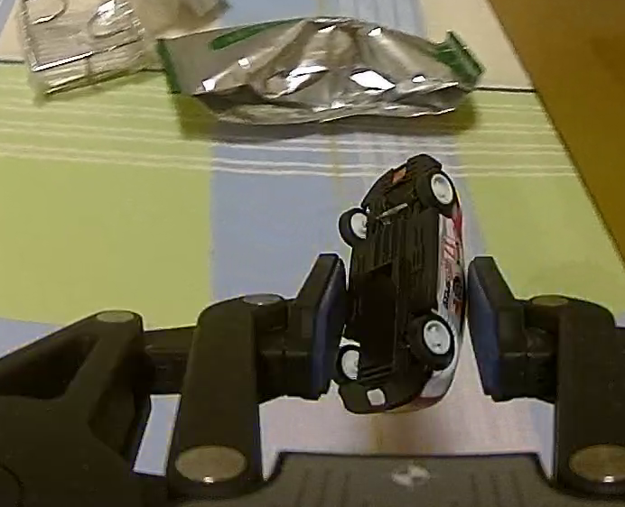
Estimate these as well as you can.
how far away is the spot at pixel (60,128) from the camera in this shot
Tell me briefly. Seen from the camera, the spot at pixel (60,128) lies at a depth of 36.0 centimetres.
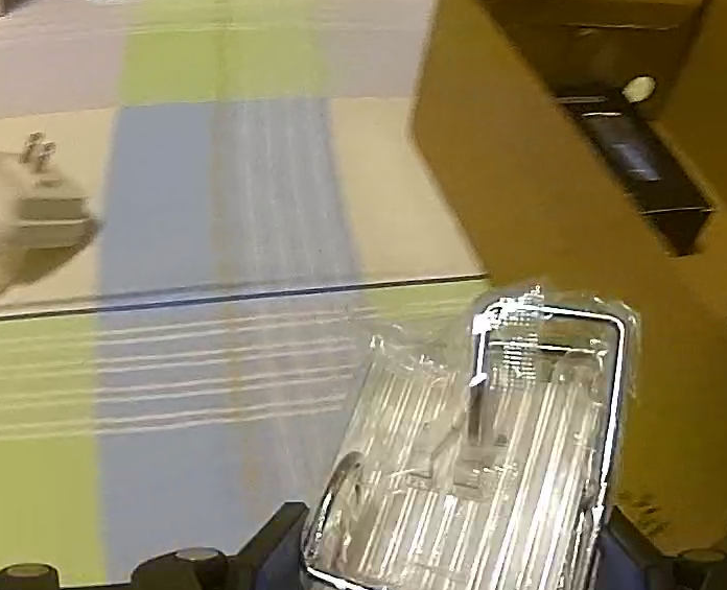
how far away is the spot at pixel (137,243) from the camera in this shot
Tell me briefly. Seen from the camera, the spot at pixel (137,243) lies at a depth of 42.5 centimetres.
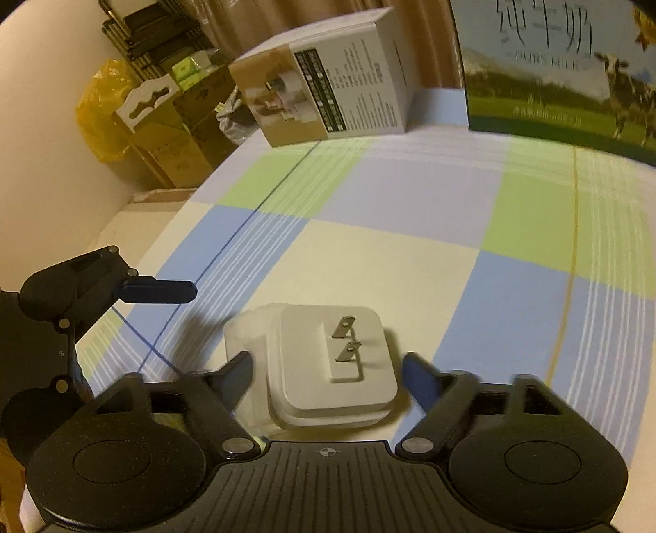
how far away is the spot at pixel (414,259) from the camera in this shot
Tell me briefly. Seen from the camera, the spot at pixel (414,259) lies at a depth of 20.4 centimetres.
